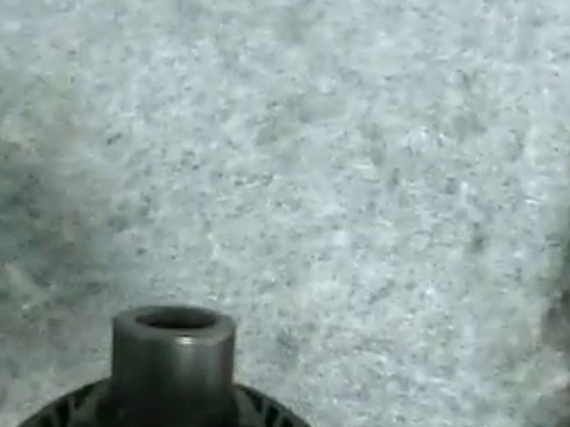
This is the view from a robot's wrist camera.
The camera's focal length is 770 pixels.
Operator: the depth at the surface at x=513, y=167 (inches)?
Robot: It's 8.9 in away.
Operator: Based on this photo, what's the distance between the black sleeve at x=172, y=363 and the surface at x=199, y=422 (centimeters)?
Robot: approx 1.0 cm
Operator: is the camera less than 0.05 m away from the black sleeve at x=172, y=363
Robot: No.
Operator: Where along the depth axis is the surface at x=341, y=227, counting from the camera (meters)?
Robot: Looks like 0.212 m.
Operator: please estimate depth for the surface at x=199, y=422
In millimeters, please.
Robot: I'd say 111 mm.
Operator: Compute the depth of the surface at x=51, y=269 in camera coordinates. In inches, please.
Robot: Close to 7.7 in.
